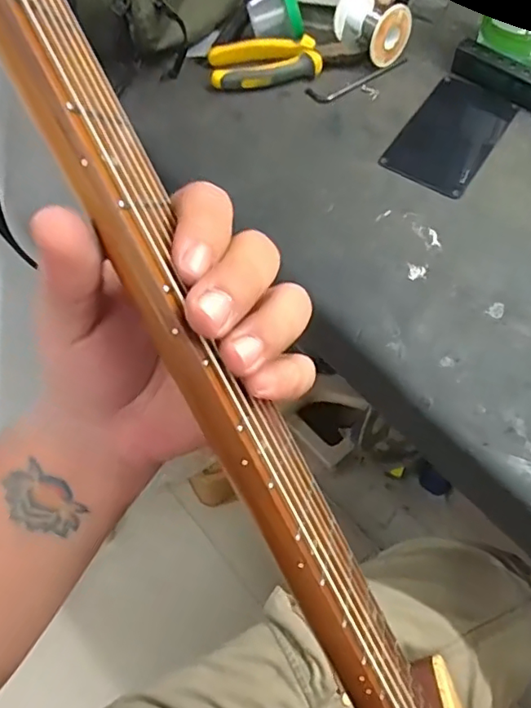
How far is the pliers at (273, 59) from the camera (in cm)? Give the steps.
Edge pixels: (210, 69), (324, 57)
True size parallel to the image plane ~ 11.2 cm
Size in the image = sqrt((324 - 210)**2 + (69 - 57)**2) = 115 px
Focal length ~ 550 px
Depth = focal length * true size / size in the image = 550 * 11.2 / 115 = 53.6 cm
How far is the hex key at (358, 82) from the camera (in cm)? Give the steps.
Edge pixels: (304, 92), (407, 61)
True size parallel to the image plane ~ 10.6 cm
Size in the image = sqrt((407 - 304)**2 + (92 - 61)**2) = 108 px
Depth = focal length * true size / size in the image = 550 * 10.6 / 108 = 54.0 cm
